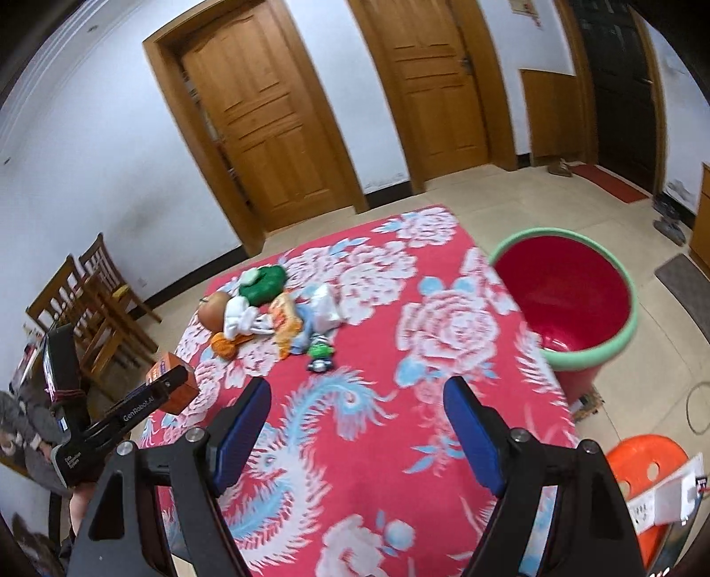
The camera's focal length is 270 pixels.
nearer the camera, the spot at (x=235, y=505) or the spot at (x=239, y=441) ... the spot at (x=239, y=441)
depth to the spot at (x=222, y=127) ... 158 cm
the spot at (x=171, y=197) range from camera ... 155 cm
